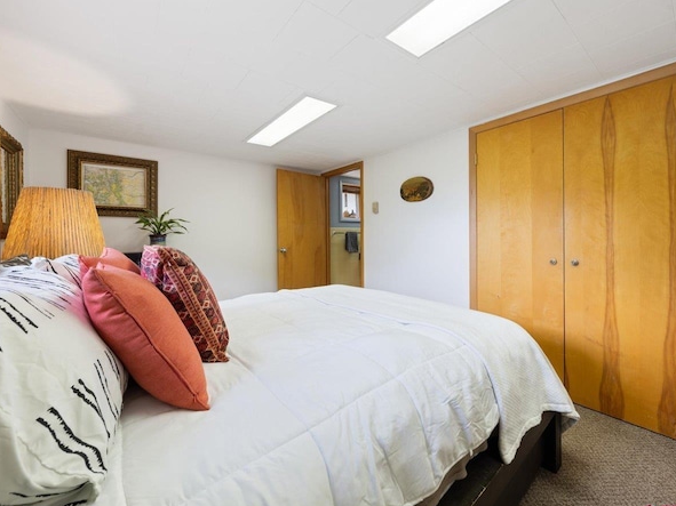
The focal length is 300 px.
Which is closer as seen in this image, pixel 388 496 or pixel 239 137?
pixel 388 496

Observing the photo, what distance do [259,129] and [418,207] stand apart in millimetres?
1787

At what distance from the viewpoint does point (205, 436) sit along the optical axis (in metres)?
0.68

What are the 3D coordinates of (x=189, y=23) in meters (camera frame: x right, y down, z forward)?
(-0.71, -1.10, 1.42)

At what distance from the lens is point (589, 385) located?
209 centimetres

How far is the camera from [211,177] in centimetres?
366

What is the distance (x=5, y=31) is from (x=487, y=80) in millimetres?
2664

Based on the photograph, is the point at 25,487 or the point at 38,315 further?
the point at 38,315

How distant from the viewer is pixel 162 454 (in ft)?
2.08

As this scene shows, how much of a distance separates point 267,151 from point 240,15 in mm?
2139

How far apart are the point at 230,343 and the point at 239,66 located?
62.8 inches

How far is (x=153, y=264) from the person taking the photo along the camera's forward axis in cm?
104

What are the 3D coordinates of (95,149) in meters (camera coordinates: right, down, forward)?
(-2.42, -1.05, 3.02)

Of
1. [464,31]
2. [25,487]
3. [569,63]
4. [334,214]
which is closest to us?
[25,487]

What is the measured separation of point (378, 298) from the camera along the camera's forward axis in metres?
1.95

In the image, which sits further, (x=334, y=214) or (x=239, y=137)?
(x=334, y=214)

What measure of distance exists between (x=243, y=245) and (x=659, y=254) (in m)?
3.86

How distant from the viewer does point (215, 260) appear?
3738mm

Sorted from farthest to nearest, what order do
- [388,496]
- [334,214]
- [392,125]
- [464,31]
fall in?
[334,214], [392,125], [464,31], [388,496]

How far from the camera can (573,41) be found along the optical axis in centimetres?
155

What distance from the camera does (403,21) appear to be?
4.59 feet

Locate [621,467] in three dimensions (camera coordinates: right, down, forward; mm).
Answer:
(1459, 1101, 1546)

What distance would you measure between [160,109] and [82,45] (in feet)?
2.59
